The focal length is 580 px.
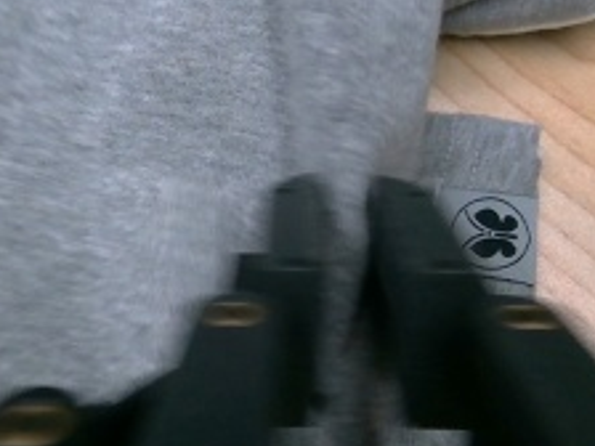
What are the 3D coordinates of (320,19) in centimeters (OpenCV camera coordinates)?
(0.4, -4.0, 11.3)

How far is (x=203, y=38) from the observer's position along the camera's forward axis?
12.2cm

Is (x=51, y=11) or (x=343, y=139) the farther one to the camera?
(x=51, y=11)

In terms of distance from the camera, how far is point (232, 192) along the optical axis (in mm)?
104

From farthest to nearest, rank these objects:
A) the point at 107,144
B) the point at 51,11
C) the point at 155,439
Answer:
the point at 51,11 > the point at 107,144 > the point at 155,439

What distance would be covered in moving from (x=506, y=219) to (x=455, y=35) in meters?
0.060

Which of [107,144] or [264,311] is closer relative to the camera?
[264,311]

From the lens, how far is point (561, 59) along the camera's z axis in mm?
150

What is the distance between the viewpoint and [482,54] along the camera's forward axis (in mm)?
151

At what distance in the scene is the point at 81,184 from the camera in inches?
4.29

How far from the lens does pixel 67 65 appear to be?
0.412 ft

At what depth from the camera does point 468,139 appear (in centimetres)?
12.8

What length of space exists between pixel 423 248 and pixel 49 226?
67 millimetres

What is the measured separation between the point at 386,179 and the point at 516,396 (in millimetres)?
46

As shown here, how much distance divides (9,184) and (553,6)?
13.1 cm

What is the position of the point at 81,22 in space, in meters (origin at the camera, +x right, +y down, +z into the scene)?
(-0.050, -0.046, 0.132)

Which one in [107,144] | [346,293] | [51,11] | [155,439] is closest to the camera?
[155,439]

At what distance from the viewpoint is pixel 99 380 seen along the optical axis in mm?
92

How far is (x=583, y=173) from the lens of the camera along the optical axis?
0.446 ft

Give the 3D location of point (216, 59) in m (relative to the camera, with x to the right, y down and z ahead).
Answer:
(-0.017, -0.034, 0.118)

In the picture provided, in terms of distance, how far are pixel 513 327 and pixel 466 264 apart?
1.2 centimetres

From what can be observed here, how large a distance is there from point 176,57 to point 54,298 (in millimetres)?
55

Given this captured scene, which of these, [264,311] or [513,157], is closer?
[264,311]
